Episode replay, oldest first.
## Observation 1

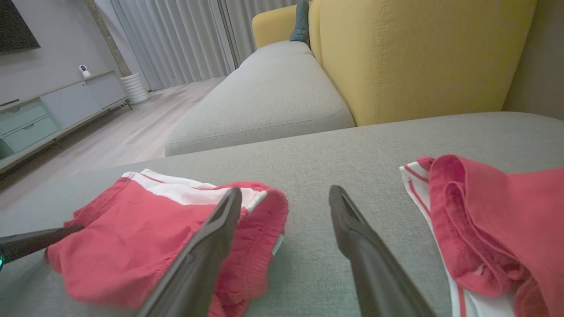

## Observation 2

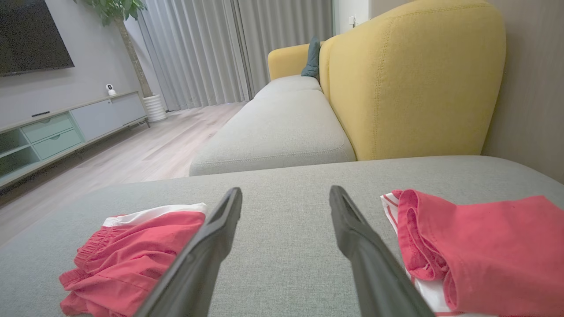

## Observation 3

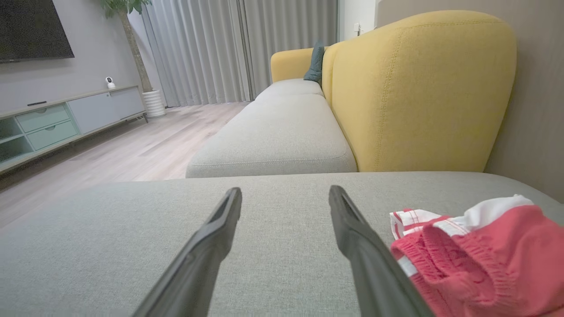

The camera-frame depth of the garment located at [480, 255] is 7in.
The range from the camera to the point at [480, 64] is 17in.
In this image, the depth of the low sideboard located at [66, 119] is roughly 75in.
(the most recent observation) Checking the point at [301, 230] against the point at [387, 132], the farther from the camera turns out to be the point at [387, 132].
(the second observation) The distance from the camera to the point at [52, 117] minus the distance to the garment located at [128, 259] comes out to 61in.
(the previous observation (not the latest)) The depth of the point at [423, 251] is 9in.
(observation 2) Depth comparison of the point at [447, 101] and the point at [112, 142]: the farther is the point at [112, 142].
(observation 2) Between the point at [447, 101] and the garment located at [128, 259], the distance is 27in.
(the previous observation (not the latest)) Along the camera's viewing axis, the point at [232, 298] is 9in out.
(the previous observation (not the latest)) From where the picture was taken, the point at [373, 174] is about 16in away.
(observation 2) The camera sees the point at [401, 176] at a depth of 16in.
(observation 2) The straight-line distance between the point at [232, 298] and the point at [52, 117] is 102in.
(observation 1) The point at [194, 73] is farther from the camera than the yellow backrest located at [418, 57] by 125in.
